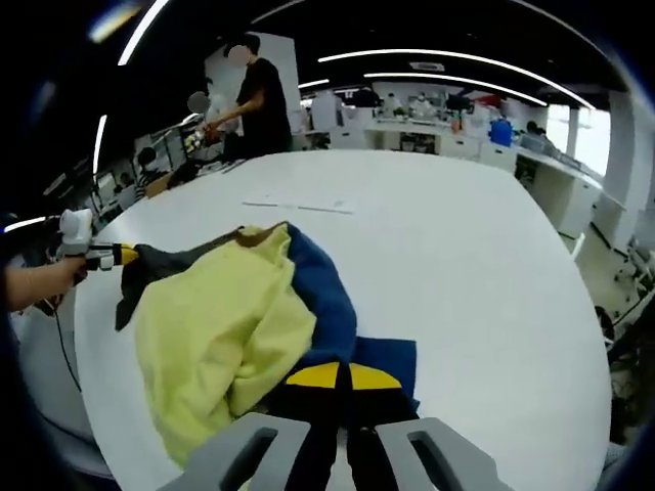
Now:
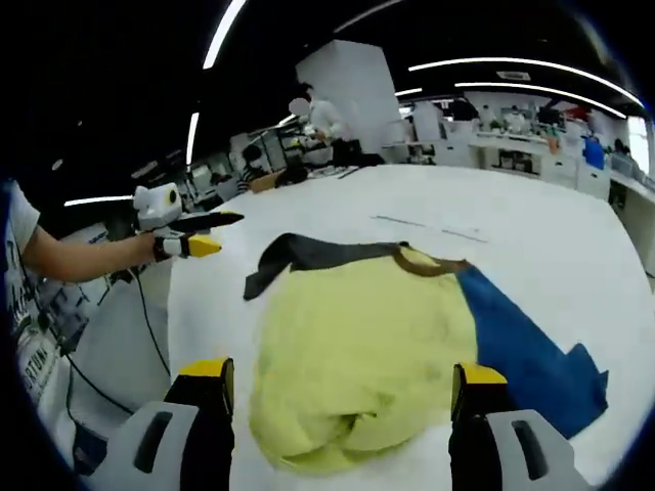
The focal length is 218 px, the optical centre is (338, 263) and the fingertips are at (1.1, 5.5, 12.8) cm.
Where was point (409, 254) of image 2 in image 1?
[246, 230]
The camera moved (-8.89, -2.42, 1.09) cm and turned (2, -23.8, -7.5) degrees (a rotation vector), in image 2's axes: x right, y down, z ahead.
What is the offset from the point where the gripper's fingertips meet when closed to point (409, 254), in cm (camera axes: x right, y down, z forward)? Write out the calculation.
Same point in image 1: (246, 230)
Lens distortion: too large to triangulate
Estimated depth ≈ 35.1 cm
Right of the camera ≈ 12.0 cm
Down from the camera ≈ -1.5 cm
Offset = (right, down, depth) - fingertips = (12.0, -1.5, 35.1) - (1.1, 5.5, 12.8) = (10.9, -7.0, 22.3) cm
Between the fingers? no
